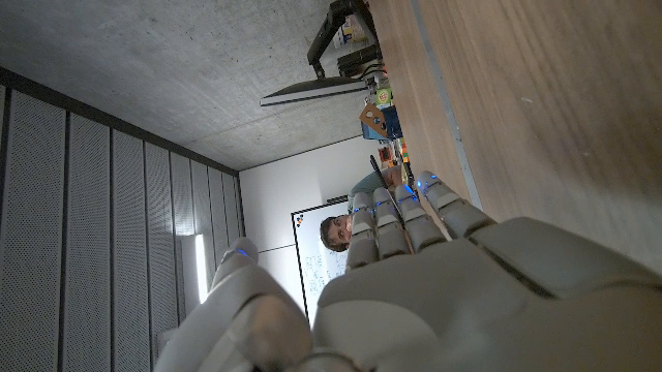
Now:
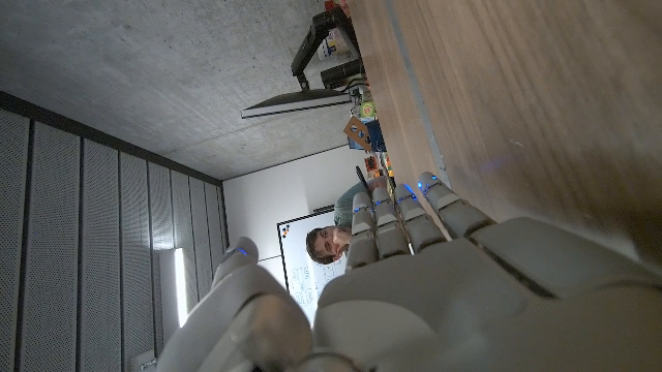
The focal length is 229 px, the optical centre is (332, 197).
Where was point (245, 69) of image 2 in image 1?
[262, 59]
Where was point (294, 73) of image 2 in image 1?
[310, 62]
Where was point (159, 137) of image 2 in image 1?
[180, 128]
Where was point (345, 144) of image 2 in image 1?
[360, 134]
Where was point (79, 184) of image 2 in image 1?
[109, 171]
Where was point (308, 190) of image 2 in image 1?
[322, 181]
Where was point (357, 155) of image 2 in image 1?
[371, 145]
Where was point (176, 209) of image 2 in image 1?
[196, 198]
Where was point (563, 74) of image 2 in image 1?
[566, 29]
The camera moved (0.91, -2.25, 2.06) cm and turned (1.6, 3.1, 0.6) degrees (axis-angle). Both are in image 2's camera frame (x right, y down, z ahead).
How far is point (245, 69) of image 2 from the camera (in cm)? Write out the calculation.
In image 1: (262, 59)
Lens distortion: small, but non-square pixels can throw off triangulation
Depth by eye ≈ 124.0 cm
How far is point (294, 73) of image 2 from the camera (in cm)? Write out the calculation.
In image 1: (310, 62)
Lens distortion: small, but non-square pixels can throw off triangulation
Depth by eye ≈ 96.8 cm
